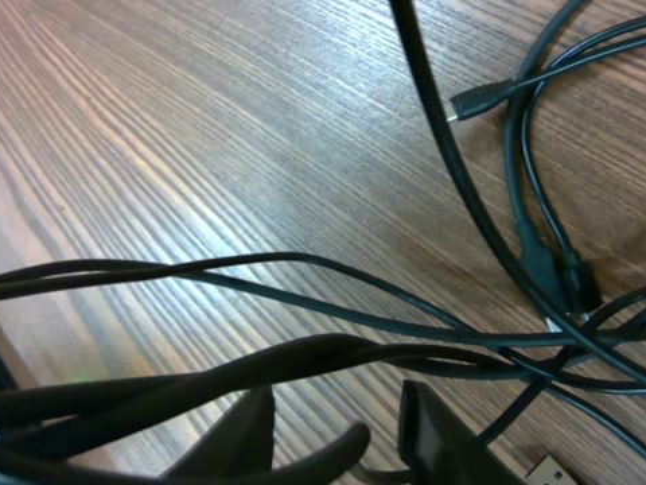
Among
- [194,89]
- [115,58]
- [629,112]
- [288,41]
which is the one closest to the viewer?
[629,112]

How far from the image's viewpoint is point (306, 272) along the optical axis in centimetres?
20.3

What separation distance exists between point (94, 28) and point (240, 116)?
5.43 inches

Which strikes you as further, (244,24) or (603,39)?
(244,24)

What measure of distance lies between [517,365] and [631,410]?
37 mm

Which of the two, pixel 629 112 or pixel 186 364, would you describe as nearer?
pixel 629 112

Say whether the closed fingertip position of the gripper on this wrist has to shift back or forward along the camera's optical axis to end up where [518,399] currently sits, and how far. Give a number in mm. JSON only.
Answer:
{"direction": "forward", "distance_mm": 61}

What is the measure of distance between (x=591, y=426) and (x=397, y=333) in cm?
7.5

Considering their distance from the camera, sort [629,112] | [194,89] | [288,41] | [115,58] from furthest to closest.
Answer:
[115,58]
[194,89]
[288,41]
[629,112]

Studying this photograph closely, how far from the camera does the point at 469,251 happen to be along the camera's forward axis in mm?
165

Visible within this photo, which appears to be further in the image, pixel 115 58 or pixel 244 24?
pixel 115 58

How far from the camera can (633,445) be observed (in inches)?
5.43

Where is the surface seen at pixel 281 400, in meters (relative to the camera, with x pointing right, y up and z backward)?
(-0.019, -0.076, -0.211)

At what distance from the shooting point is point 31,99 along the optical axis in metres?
0.32

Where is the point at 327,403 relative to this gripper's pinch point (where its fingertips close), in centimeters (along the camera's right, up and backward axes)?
(-0.2, -3.8, -10.3)

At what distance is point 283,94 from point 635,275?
16.2cm

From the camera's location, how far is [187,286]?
24.2cm

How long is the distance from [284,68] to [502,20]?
9.8 centimetres

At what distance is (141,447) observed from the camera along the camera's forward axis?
0.871 ft

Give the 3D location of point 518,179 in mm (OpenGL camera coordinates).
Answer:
(71, 23, -154)

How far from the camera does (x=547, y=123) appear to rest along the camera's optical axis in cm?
15.1

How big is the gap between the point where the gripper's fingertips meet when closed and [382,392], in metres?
0.10

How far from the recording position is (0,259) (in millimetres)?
343

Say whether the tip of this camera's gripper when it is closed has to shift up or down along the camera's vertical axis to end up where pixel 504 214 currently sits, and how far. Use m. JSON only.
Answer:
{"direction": "up", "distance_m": 0.045}

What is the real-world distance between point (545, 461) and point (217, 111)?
21.3cm

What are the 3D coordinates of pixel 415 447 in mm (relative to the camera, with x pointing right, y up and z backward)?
(18, -39, -82)

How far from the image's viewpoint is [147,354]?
0.26 m
